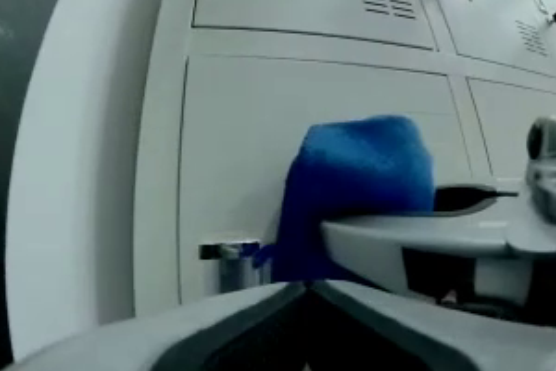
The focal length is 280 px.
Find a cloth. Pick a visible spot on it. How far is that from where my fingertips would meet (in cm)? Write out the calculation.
Where the fingertips would meet: at (328, 281), depth ≈ 11.0 cm
Cloth: at (364, 167), depth ≈ 14.2 cm
Ahead = object depth - fingertip depth = 14.2 - 11.0 = 3.2 cm
Right of the fingertips ≈ 2.0 cm
Down from the fingertips ≈ -4.6 cm
Straight-line distance = √(ahead² + right² + down²) = √(3.2² + 2.0² + (-4.6)²) = 5.9 cm
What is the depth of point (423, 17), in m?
0.303
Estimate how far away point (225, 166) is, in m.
0.197
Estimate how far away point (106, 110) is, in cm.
19.6
